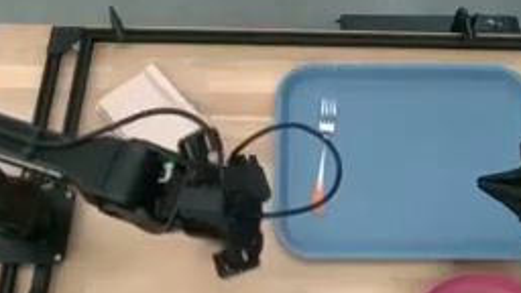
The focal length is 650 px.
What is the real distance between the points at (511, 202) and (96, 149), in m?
0.536
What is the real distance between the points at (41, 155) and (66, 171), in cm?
3.0
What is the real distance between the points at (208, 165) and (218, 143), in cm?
3.2
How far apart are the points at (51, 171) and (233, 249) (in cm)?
23.0
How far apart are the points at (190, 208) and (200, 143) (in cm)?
15.4
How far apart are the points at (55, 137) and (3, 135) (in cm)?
5.0
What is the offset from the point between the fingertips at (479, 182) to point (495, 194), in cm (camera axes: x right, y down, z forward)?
2.1, 1.6, -0.4
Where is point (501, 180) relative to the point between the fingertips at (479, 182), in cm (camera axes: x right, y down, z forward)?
3.0, -0.3, 0.1
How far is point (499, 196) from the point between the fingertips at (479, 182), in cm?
3.2
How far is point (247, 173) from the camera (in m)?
0.742
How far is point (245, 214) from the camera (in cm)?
66.4
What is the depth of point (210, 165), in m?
0.803
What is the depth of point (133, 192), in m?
0.625
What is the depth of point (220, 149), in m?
0.789
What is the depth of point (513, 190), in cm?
84.9
